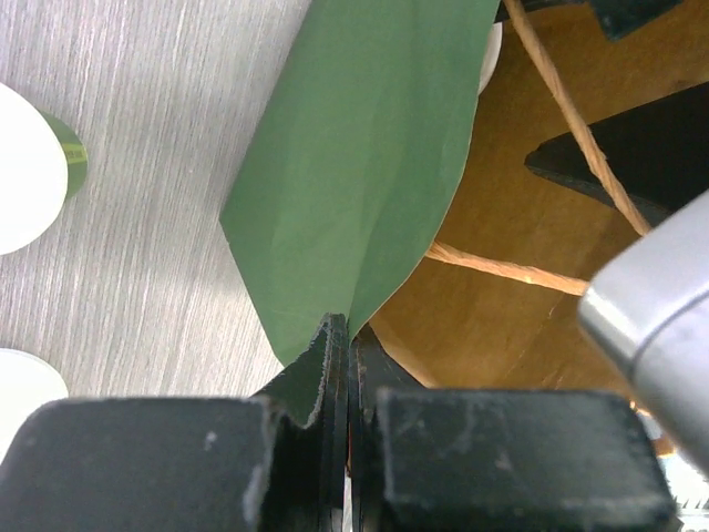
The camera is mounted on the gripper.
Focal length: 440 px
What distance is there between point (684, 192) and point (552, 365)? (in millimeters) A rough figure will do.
93

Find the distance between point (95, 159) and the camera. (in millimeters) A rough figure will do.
317

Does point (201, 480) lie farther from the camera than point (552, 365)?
no

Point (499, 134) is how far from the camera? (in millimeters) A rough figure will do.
248

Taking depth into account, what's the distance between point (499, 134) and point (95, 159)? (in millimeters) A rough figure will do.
282

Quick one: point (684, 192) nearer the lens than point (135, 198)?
yes

